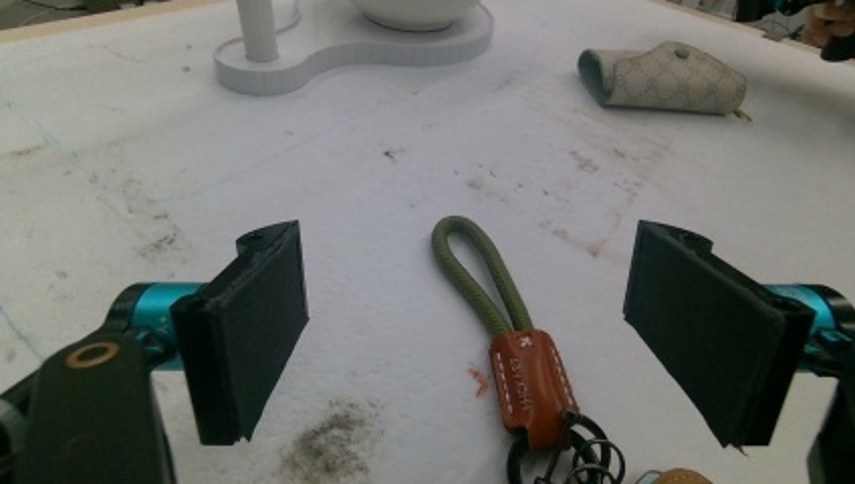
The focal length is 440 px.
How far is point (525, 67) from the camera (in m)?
0.352
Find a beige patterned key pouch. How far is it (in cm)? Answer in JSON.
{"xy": [672, 77], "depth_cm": 31.1}
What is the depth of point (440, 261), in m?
0.187
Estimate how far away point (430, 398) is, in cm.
14.5
